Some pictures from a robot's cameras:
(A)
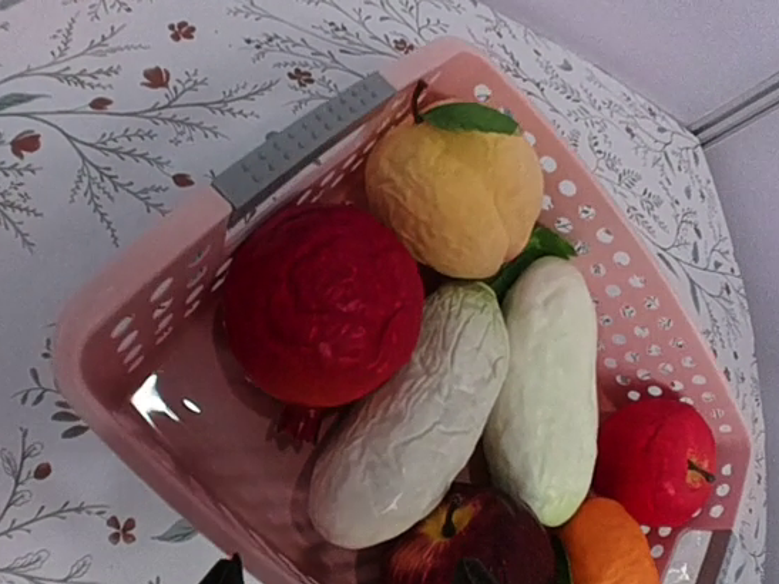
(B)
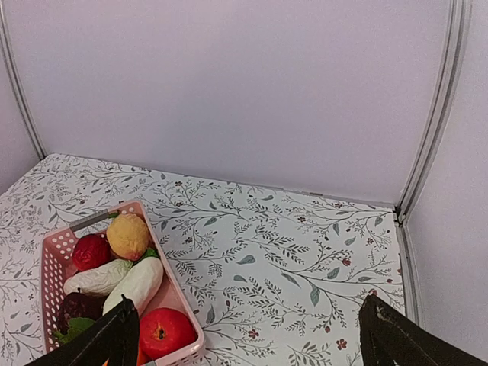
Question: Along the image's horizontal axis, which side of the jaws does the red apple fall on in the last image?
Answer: left

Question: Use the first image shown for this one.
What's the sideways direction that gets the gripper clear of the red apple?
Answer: left

